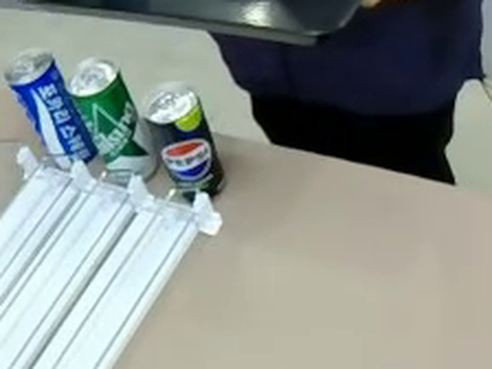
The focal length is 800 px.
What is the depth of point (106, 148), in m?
0.767
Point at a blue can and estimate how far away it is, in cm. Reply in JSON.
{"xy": [34, 75], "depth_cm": 75.9}
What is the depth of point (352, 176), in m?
0.719
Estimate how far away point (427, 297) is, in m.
0.625
